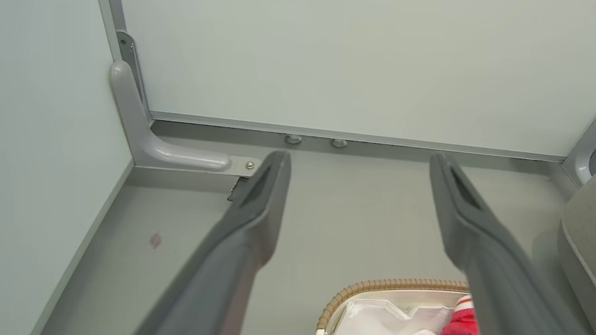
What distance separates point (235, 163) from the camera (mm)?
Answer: 639 millimetres.
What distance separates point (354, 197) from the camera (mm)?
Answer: 702 millimetres.
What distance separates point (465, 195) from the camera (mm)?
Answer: 80 millimetres.
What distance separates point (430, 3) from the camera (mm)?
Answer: 529 millimetres.
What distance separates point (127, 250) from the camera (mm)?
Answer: 593 millimetres.
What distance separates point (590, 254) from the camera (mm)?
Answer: 473 millimetres.
